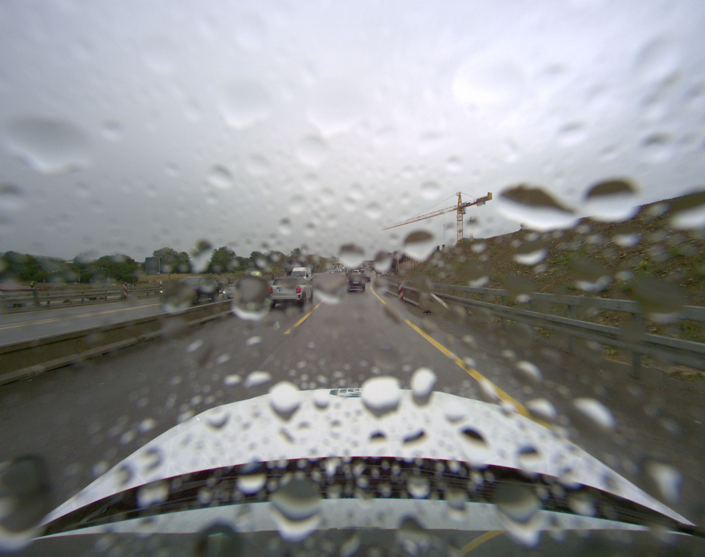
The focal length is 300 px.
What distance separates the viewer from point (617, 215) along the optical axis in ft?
53.0

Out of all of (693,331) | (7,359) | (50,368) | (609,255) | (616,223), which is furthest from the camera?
(616,223)

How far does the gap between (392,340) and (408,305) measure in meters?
2.10

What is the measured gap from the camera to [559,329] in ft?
19.1

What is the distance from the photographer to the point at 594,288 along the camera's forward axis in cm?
1079

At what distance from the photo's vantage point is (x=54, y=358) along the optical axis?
511 centimetres

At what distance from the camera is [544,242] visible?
19.8 metres

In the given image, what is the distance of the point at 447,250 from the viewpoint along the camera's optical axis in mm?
41486

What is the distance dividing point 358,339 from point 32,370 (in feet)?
19.4

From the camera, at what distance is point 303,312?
46.2ft

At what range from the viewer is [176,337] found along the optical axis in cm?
784

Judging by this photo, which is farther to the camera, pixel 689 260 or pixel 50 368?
pixel 689 260

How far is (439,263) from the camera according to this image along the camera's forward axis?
35.1 meters

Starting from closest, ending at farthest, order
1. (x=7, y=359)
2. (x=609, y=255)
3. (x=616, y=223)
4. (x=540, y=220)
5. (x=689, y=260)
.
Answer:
(x=7, y=359) → (x=689, y=260) → (x=609, y=255) → (x=616, y=223) → (x=540, y=220)

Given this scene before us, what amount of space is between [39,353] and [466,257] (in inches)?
1172

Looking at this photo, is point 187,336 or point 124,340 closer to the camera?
point 124,340

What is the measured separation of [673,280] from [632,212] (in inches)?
342

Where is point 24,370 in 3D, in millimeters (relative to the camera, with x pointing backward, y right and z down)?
(-4632, -5171, 1429)

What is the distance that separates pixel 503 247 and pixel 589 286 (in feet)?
44.5

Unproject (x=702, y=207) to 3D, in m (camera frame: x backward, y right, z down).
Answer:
(-11.89, 13.88, -2.80)

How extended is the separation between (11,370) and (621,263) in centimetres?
1766

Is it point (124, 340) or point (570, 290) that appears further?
point (570, 290)

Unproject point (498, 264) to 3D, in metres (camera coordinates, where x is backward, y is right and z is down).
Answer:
(-21.44, 10.50, -1.00)
